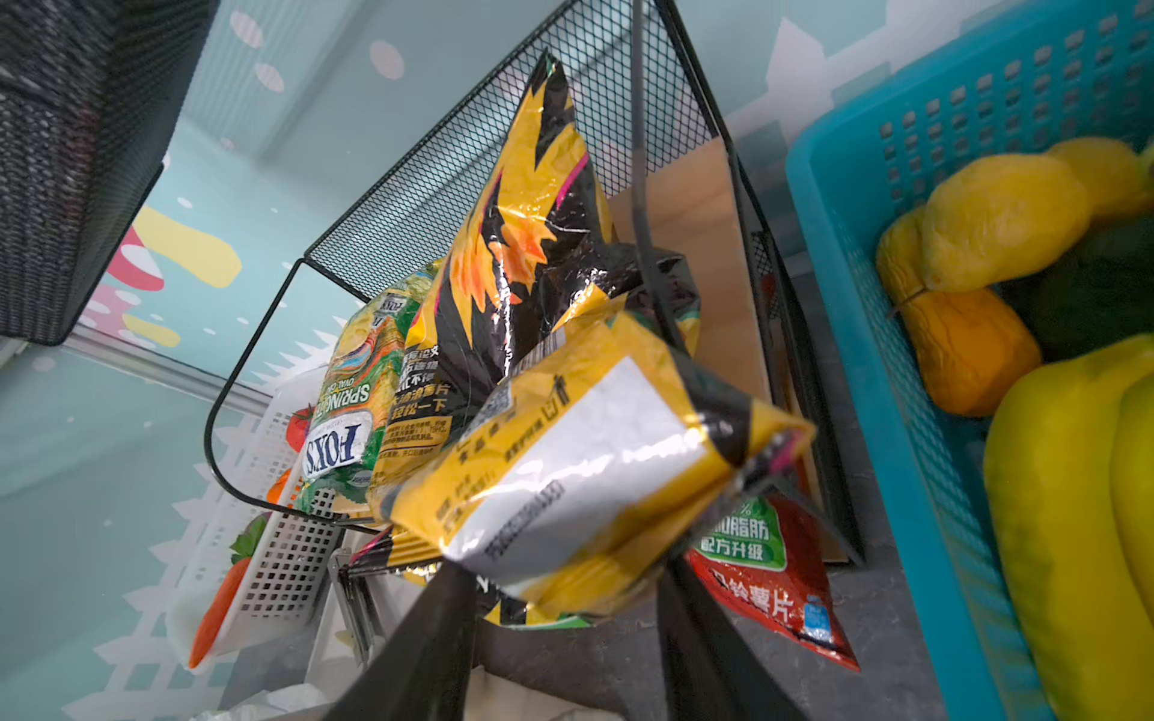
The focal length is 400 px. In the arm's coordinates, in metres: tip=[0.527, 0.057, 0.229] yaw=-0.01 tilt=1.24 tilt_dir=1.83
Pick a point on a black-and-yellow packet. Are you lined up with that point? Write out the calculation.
Black-and-yellow packet: pixel (580, 461)
Spot straight below the gripper: (563, 575)
Offset right in the image ≈ 0.022 m
Offset up in the image ≈ 0.013 m
Image right, in the arm's axes = (cos(yaw), sin(yaw)) = (cos(-0.01), sin(-0.01)) = (1.000, -0.010)
Image up, in the arm's axes = (-sin(yaw), cos(yaw)) = (0.010, 1.000)
Move = offset right · image right + offset up · image up = 0.022 · (1.000, -0.010) + 0.013 · (0.010, 1.000) = (0.022, 0.013) m
Target = tip + move = (0.527, 0.057) + (0.022, 0.013) = (0.549, 0.070) m
Length of the move = √(0.022² + 0.013²) = 0.026 m
Lined up (within 0.02 m)? 0.026 ≥ 0.02, so no
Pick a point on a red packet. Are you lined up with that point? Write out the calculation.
Red packet: pixel (768, 574)
Spot straight below the gripper: (563, 575)
Offset right in the image ≈ 0.011 m
Offset up in the image ≈ 0.021 m
Image right, in the arm's axes = (cos(yaw), sin(yaw)) = (cos(-0.01), sin(-0.01)) = (1.000, -0.010)
Image up, in the arm's axes = (-sin(yaw), cos(yaw)) = (0.010, 1.000)
Move = offset right · image right + offset up · image up = 0.011 · (1.000, -0.010) + 0.021 · (0.010, 1.000) = (0.011, 0.021) m
Target = tip + move = (0.527, 0.057) + (0.011, 0.021) = (0.538, 0.078) m
Length of the move = √(0.011² + 0.021²) = 0.024 m
Lined up (within 0.02 m)? 0.024 ≥ 0.02, so no
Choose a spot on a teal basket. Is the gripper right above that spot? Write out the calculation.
Teal basket: pixel (974, 106)
Spot straight below the gripper: (563, 575)
Offset right in the image ≈ 0.186 m
Offset up in the image ≈ 0.212 m
Image right, in the arm's axes = (cos(yaw), sin(yaw)) = (cos(-0.01), sin(-0.01)) = (1.000, -0.010)
Image up, in the arm's axes = (-sin(yaw), cos(yaw)) = (0.010, 1.000)
Move = offset right · image right + offset up · image up = 0.186 · (1.000, -0.010) + 0.212 · (0.010, 1.000) = (0.188, 0.210) m
Target = tip + move = (0.527, 0.057) + (0.188, 0.210) = (0.715, 0.267) m
Length of the move = √(0.188² + 0.210²) = 0.282 m
Lined up (within 0.02 m)? 0.282 ≥ 0.02, so no
